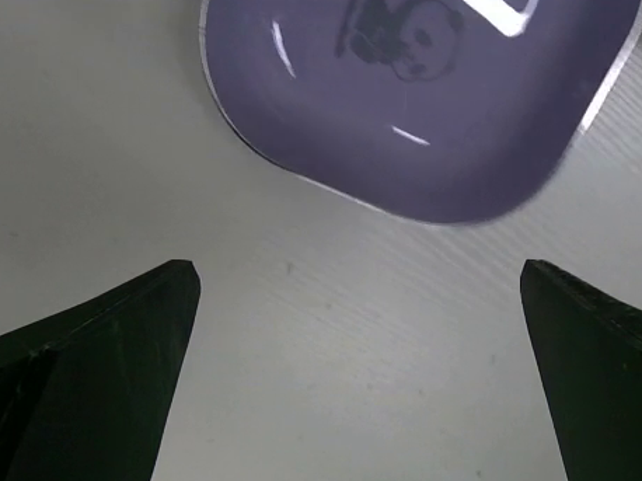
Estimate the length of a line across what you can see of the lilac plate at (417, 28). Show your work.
Actual size ≈ 15.3 cm
Edges: (202, 44), (632, 44)
Size in the image = 632 − 202 = 430 px
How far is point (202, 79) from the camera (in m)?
0.220
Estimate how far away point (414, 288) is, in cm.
25.9
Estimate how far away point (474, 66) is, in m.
0.228
